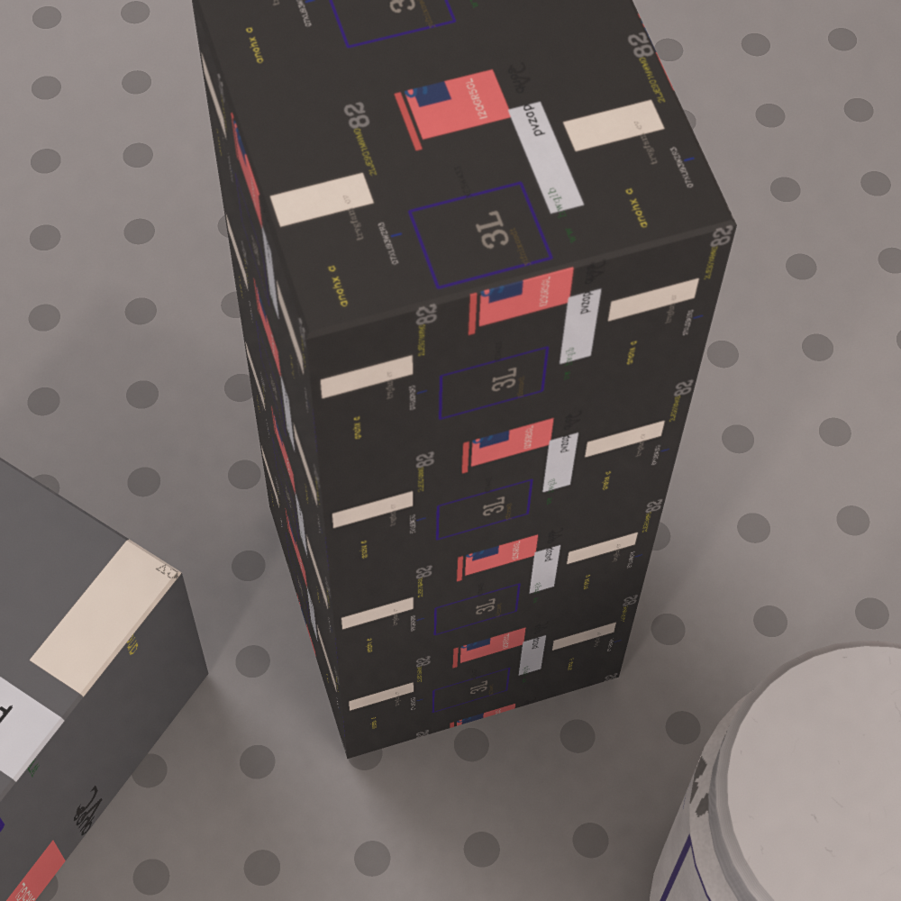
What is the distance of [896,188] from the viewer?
0.57 meters

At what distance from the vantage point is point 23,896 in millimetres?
462

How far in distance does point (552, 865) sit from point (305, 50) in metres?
0.23

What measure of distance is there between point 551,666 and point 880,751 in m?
0.11

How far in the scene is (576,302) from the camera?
0.32 meters

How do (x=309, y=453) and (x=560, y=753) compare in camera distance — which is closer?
(x=309, y=453)

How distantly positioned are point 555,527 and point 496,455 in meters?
0.04

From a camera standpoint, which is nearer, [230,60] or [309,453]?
[230,60]

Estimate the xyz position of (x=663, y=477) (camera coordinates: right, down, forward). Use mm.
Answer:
(44, 6, 397)

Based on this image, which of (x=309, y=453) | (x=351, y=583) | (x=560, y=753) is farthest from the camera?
(x=560, y=753)

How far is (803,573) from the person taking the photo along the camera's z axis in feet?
1.69

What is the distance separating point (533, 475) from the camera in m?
0.38

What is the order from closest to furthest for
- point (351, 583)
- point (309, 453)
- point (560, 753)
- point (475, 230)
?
point (475, 230) → point (309, 453) → point (351, 583) → point (560, 753)

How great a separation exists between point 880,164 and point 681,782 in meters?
0.20

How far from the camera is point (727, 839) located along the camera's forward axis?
0.38 m

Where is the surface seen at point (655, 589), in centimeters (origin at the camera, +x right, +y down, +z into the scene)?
(5.4, 3.7, 51.2)

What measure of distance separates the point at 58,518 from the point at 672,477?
172mm

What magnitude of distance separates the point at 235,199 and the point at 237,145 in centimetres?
3.3

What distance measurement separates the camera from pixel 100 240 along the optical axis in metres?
0.56

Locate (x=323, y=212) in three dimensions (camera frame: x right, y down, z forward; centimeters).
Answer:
(-2.1, -3.9, 31.5)

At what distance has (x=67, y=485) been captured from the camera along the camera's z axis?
523 mm

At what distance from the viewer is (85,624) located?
17.09 inches

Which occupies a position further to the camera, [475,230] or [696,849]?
[696,849]
